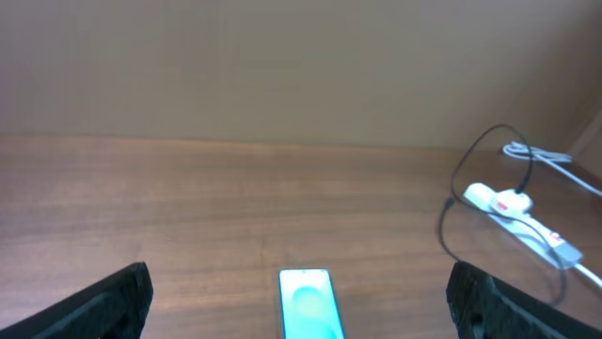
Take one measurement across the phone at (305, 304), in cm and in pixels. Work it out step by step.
True span ≈ 6.9 cm
Opposite edges: (281, 306), (335, 302)
Span in pixels = √((335 − 281)² + (306 − 302)²) = 54 px
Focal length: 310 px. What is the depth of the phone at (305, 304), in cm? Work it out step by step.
Distance = focal length × true span / span in pixels = 310 × 6.9 / 54 = 39.6 cm
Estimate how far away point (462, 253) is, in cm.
50.2
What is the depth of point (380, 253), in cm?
47.4
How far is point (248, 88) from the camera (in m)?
0.61
